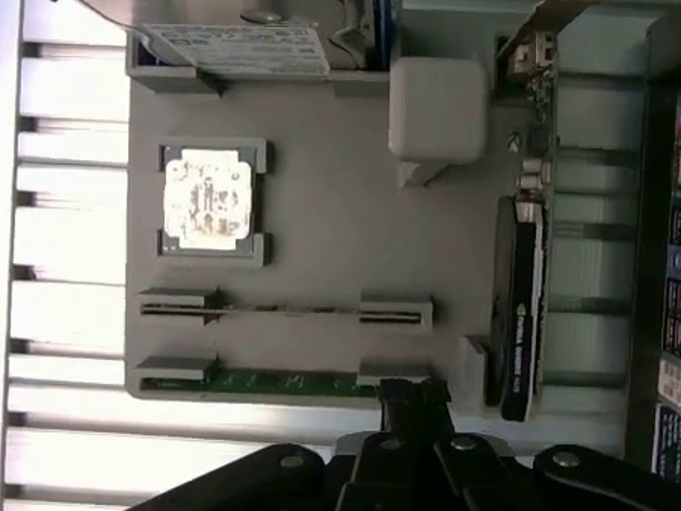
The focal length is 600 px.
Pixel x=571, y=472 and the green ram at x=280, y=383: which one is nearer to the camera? pixel x=571, y=472
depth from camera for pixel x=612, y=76 roughly 29.9 centimeters
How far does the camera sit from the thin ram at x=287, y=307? roughly 31.1 centimeters
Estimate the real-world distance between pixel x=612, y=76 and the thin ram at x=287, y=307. roughly 20.9 centimeters
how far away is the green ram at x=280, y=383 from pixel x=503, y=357 roughly 11.3 centimeters
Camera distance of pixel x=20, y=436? roughly 33.8 centimeters
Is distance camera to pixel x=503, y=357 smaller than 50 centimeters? yep
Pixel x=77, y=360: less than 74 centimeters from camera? yep
